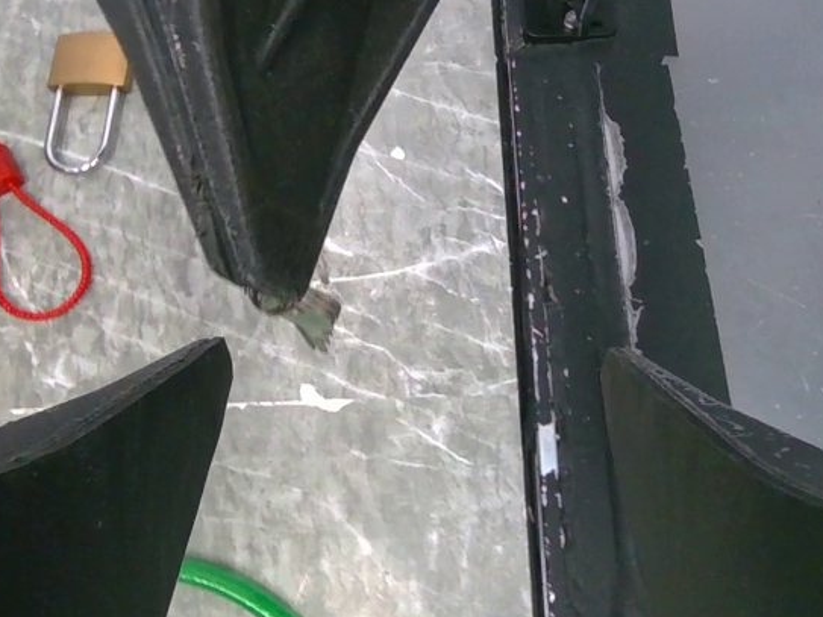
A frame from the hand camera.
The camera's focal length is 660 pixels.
### Could you work out how far sideways the hand must move to line up with the small brass padlock at [88, 62]? Reply in plain English.
Approximately 0.256 metres left.

### Work out how far the small brass padlock at [88, 62] is from the camera's viewpoint. Reply in plain English.
0.474 metres.

